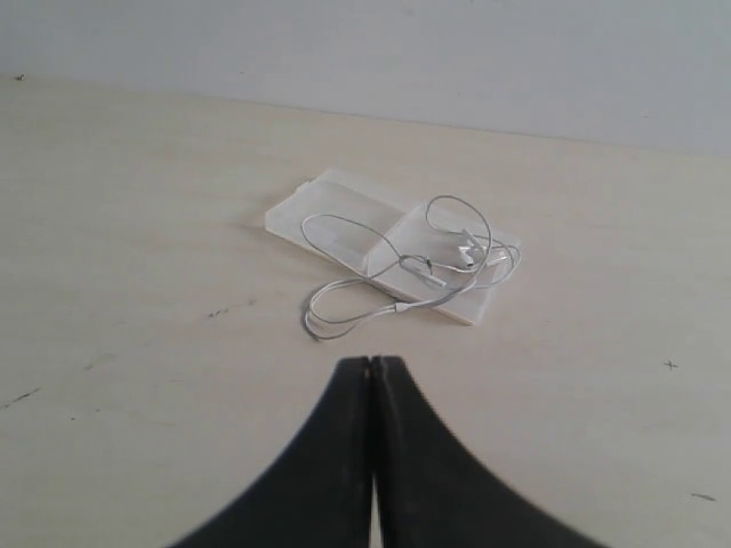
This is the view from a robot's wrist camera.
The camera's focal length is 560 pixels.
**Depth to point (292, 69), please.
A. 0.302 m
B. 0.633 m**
B. 0.633 m

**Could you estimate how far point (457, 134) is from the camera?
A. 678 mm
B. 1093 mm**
A. 678 mm

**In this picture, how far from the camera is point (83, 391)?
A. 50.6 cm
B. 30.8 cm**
B. 30.8 cm

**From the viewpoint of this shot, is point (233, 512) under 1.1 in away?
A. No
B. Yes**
A. No

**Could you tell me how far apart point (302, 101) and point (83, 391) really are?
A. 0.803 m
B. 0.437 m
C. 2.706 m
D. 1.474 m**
B. 0.437 m

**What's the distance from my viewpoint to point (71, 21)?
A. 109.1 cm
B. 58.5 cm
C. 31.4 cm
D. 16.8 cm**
B. 58.5 cm

